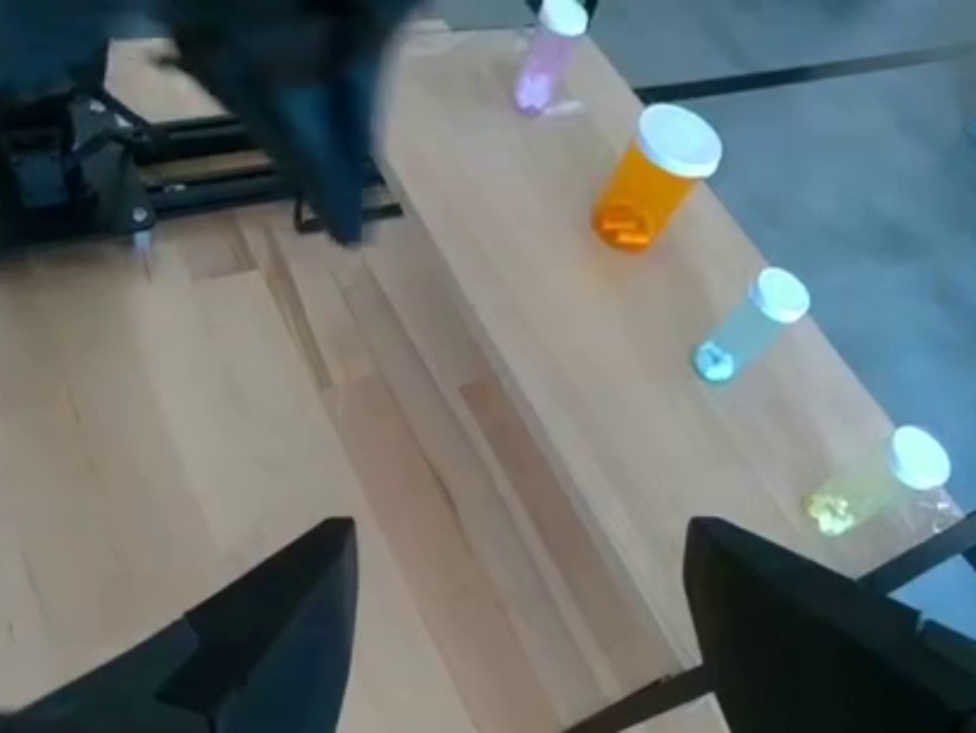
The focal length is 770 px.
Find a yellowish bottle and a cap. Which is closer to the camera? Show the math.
Yellowish bottle: pixel (905, 472), depth ≈ 31.9 cm
Cap: pixel (779, 293), depth ≈ 35.2 cm
Depths: 31.9 < 35.2
Closer to the camera: yellowish bottle
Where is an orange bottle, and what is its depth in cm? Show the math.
Location: (672, 155)
Edge pixels: (626, 247), (692, 113)
Span in pixels = √((692 - 626)² + (247 - 113)²) = 149 px
Actual span ≈ 7.5 cm
Depth = focal length × actual span / span in pixels = 770 × 7.5 / 149 = 38.8 cm
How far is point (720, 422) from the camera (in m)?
0.39
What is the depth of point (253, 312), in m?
0.53
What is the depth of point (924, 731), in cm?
6.0
